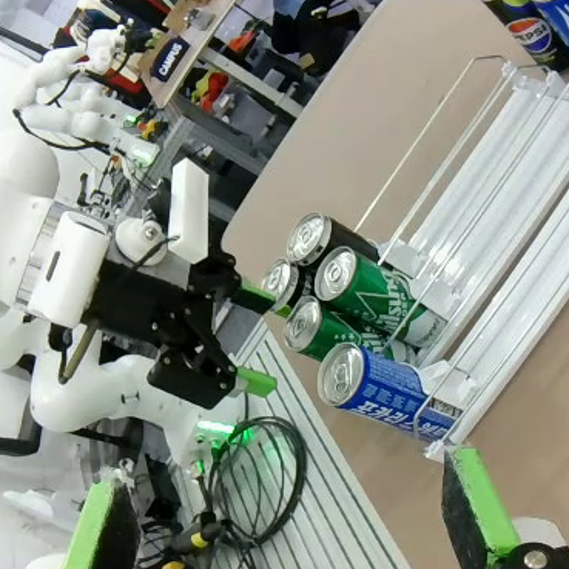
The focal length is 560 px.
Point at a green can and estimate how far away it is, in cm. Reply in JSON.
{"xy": [369, 293], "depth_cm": 48.3}
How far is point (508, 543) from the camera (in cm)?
10.1
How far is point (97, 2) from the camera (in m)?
3.38
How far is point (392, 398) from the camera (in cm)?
43.6
